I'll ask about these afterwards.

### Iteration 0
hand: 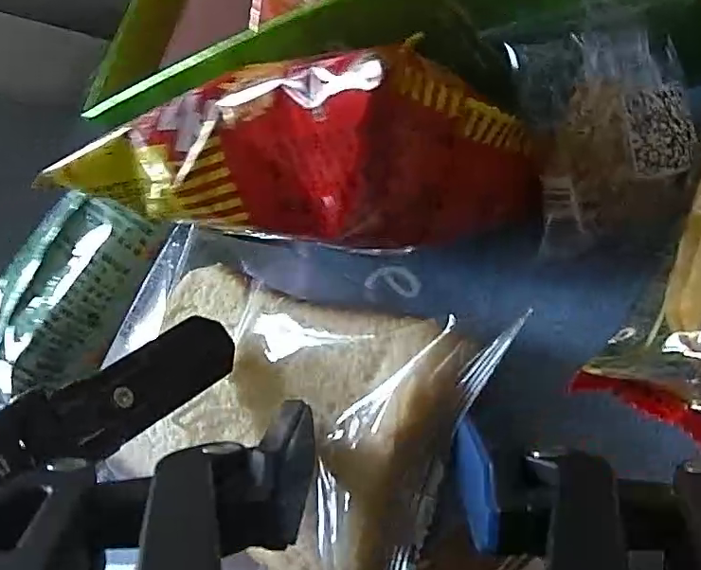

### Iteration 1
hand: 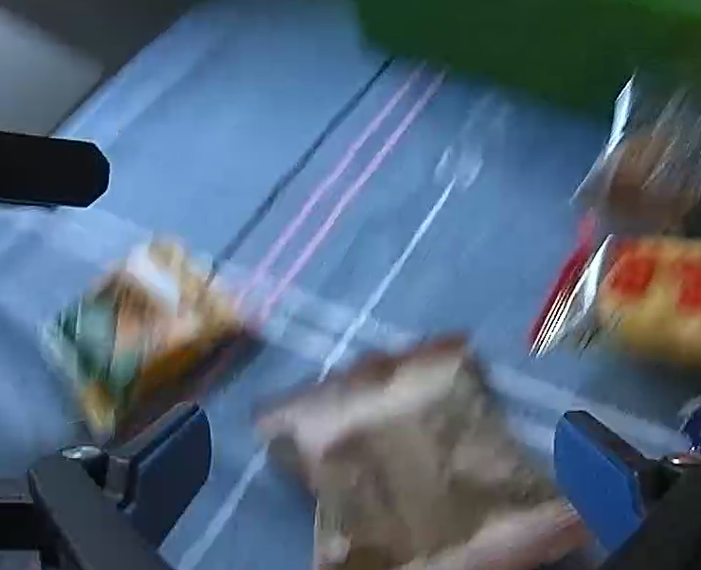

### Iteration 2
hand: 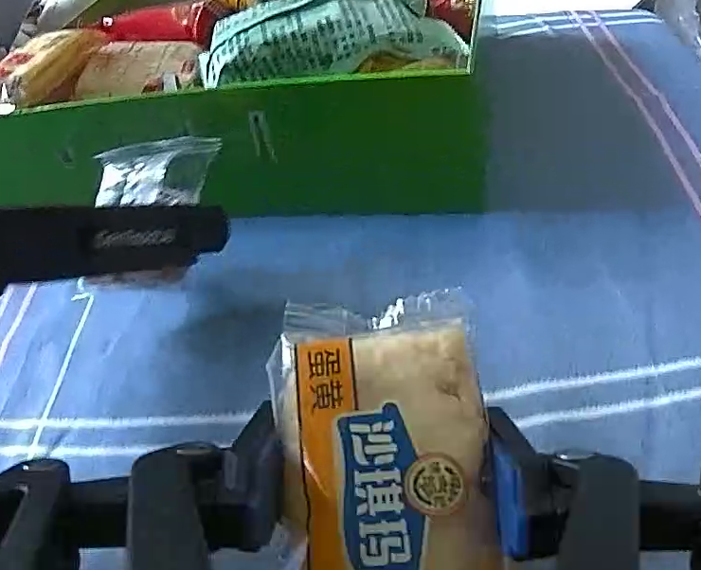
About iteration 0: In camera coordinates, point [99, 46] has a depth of 44.9 cm.
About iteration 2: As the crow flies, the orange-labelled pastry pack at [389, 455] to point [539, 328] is 13.4 cm.
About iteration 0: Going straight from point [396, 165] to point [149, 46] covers 15.9 cm.
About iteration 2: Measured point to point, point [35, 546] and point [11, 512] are 1.2 cm apart.
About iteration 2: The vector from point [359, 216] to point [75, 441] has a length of 14.4 cm.
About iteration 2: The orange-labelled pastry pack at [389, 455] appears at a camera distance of 10.6 cm.
